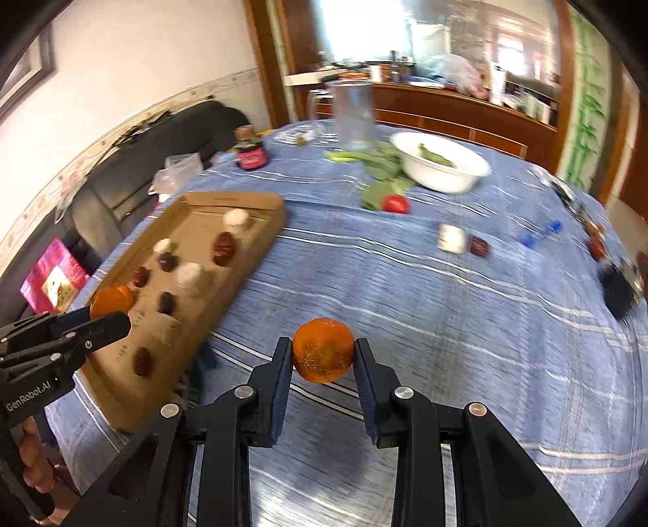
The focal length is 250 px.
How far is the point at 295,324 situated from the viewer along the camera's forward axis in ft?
0.701

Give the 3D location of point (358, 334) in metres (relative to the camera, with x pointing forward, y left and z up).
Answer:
(0.200, -0.032, -0.046)

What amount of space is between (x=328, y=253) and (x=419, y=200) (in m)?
0.157

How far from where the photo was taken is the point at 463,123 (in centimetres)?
62.7

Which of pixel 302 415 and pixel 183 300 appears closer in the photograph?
pixel 302 415

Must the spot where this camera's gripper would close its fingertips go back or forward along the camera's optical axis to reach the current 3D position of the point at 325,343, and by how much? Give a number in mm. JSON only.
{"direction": "back", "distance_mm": 22}

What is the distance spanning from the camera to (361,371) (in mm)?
96

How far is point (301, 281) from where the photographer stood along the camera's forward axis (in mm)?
244

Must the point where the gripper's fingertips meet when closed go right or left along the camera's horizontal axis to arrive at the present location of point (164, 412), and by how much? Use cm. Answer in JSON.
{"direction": "left", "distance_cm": 5.1}

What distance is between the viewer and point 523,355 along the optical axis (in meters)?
0.157

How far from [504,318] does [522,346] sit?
0.110ft

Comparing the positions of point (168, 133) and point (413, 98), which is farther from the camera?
point (168, 133)

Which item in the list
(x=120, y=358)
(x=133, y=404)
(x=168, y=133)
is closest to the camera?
(x=133, y=404)

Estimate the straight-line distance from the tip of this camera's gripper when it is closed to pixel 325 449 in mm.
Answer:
84

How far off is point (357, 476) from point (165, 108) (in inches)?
63.03

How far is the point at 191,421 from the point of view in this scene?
6.3 cm

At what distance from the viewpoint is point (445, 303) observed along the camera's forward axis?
0.206 metres

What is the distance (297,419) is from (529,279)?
0.272 metres

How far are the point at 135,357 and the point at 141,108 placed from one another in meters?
1.404

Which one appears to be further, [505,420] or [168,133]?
[168,133]

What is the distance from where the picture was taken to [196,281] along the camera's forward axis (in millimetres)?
230

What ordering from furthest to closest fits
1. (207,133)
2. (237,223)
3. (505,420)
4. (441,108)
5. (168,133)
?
(207,133) → (168,133) → (441,108) → (237,223) → (505,420)

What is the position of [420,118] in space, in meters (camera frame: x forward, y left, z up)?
(0.716, -0.369, 0.588)

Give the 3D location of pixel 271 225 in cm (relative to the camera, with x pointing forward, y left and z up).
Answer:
(27.5, 5.5, 6.2)

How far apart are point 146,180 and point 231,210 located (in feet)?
3.068

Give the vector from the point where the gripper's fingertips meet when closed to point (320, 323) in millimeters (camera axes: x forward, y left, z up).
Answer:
(-15, 1, 16)

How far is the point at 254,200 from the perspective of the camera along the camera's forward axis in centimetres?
30.3
